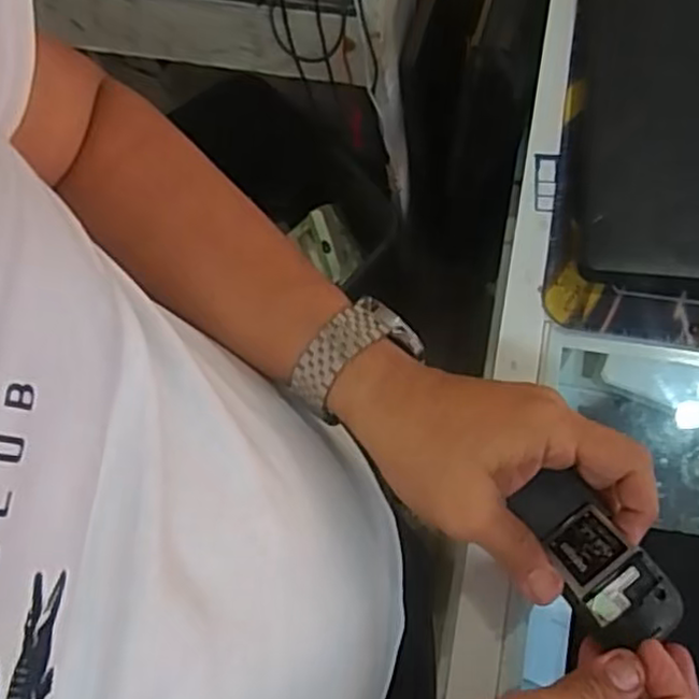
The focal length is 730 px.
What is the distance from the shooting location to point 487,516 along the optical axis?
0.318 m

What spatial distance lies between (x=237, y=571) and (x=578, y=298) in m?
0.248

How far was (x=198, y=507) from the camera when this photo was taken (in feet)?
0.914

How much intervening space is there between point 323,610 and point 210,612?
6.2 centimetres

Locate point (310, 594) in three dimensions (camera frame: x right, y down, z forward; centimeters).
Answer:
(-1.5, 10.5, 31.5)

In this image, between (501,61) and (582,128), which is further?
(501,61)

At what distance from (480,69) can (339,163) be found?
0.282m

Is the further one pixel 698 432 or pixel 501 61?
pixel 501 61

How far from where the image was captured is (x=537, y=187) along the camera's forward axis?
1.444 ft

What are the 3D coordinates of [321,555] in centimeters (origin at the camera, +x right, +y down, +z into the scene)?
(-1.0, 9.1, 32.6)

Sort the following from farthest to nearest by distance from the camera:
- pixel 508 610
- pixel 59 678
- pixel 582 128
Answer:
pixel 582 128 > pixel 508 610 > pixel 59 678

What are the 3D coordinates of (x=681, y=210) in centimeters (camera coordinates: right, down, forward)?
(19.7, -8.2, 40.5)

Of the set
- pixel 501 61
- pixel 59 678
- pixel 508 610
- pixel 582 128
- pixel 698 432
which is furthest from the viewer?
pixel 501 61

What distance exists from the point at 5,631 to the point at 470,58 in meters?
0.849

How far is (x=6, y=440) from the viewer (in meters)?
0.214

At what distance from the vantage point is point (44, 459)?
0.226 meters

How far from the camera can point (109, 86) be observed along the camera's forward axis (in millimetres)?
402

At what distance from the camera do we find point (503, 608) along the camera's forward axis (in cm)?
37.9

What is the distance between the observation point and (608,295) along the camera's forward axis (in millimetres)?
412

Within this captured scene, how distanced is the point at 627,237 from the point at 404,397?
0.178 m

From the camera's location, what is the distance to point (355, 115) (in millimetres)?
1050

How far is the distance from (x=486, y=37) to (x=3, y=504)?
835mm

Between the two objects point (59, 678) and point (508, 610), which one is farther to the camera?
point (508, 610)
